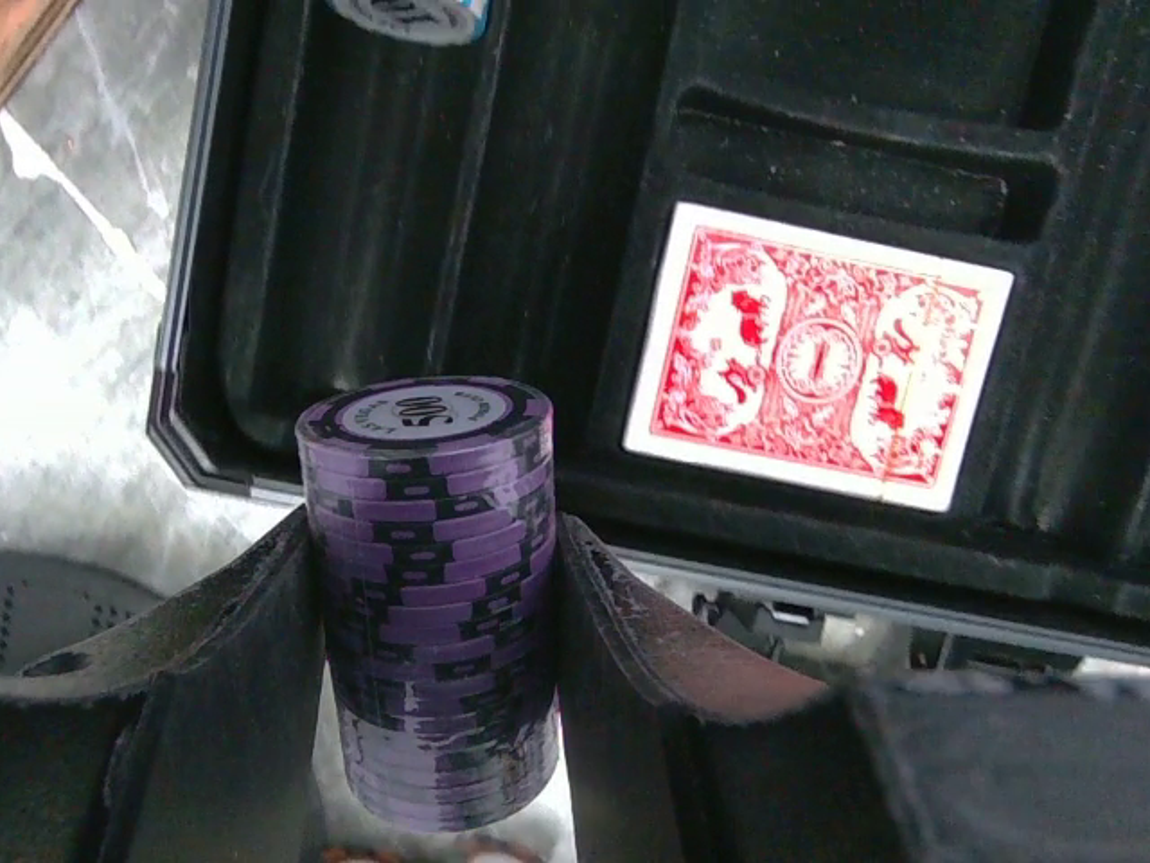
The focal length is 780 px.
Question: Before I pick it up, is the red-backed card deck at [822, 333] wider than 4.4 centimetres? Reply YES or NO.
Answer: YES.

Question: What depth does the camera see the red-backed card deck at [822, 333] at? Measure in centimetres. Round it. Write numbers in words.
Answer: Twenty centimetres.

